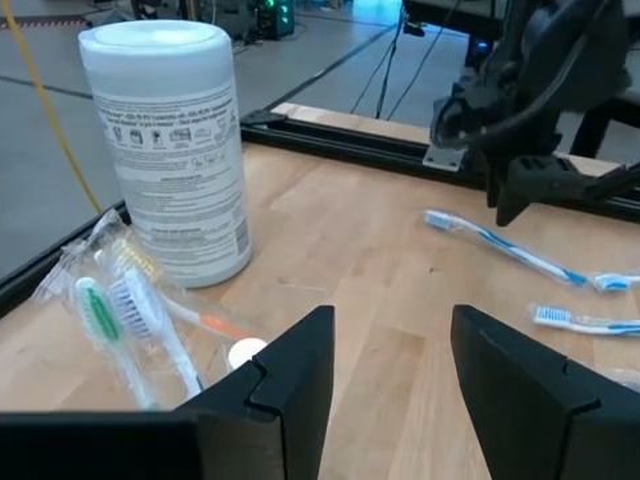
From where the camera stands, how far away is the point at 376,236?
48.4cm

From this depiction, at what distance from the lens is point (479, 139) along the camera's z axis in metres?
0.362

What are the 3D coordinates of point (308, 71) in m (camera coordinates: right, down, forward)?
(-0.092, -1.466, 3.781)

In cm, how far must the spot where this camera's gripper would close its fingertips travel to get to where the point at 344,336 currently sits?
26.9

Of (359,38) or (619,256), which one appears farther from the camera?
(359,38)

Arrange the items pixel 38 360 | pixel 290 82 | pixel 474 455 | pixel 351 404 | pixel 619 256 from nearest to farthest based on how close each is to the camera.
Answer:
pixel 474 455 < pixel 351 404 < pixel 38 360 < pixel 619 256 < pixel 290 82

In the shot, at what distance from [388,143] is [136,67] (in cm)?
41.7

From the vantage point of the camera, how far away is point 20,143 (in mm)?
2604

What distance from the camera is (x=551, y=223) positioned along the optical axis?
0.511 meters

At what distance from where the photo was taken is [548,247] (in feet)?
1.545

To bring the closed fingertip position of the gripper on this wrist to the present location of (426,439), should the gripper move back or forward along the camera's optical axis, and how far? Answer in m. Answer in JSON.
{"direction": "forward", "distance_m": 0.186}

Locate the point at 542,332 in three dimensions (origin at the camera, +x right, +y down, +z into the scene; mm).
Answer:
(199, 83, 371)

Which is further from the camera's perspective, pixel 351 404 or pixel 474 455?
pixel 351 404

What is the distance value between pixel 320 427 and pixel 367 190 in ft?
1.625

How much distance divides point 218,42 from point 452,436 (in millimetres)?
330

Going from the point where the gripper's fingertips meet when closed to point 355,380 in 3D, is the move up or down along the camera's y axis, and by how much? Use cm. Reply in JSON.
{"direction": "down", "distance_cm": 8.9}

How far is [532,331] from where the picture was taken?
14.65 inches

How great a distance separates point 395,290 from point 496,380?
0.342 m

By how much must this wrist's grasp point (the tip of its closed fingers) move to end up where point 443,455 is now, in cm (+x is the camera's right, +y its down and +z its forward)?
(6.6, 12.6, 17.7)

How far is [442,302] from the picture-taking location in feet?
1.319

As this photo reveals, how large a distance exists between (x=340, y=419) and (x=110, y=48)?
298 mm

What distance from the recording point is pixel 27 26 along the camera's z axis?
4740 millimetres

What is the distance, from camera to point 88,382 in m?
0.335

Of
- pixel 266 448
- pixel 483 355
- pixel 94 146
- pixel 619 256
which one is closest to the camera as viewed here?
pixel 266 448

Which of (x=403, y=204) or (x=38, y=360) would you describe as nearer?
(x=38, y=360)

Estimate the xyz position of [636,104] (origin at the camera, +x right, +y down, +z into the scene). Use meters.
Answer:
(0.585, -0.251, 0.753)

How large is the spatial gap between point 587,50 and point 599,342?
0.806 ft
